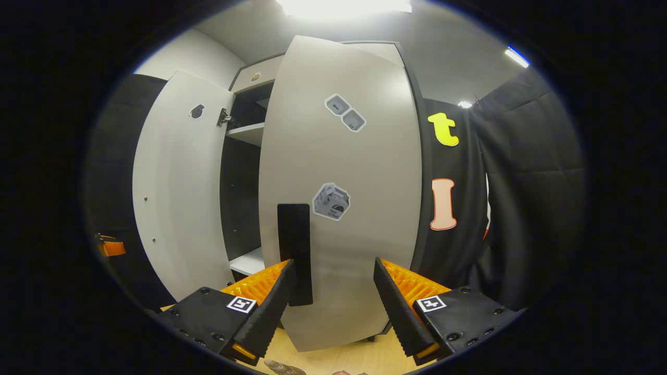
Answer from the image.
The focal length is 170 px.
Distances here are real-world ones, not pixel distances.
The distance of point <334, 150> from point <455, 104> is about 127 centimeters.
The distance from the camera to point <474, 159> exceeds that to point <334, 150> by 51 centimeters.
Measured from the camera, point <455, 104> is 84 centimeters away.
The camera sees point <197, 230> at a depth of 32 centimeters.
